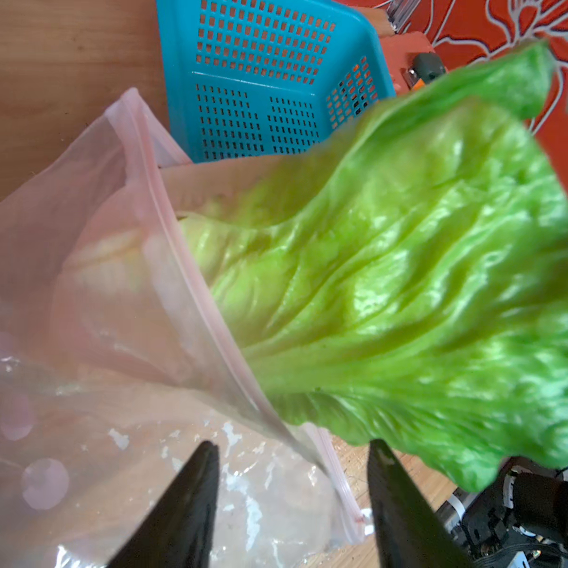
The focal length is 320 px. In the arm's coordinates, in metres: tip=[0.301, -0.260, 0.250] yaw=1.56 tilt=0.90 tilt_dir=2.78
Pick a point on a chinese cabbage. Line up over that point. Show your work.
Chinese cabbage: at (420, 304)
Spot straight below the gripper: (189, 419)
Offset right in the image ≈ 0.021 m
Offset up in the image ≈ 0.036 m
Image right, in the arm's axes = (cos(yaw), sin(yaw)) = (cos(1.56), sin(1.56)) = (0.011, 1.000)
Image up, in the arm's axes = (-sin(yaw), cos(yaw)) = (-1.000, 0.011)
Move = offset right * image right + offset up * image up = 0.021 * (0.011, 1.000) + 0.036 * (-1.000, 0.011) = (-0.036, 0.021) m
New position = tip + move = (0.301, -0.260) + (-0.036, 0.021) = (0.265, -0.239) m
Distance to move = sqrt((-0.036)^2 + 0.021^2) = 0.042 m
Already lined up (within 0.02 m)? 0.042 >= 0.02, so no
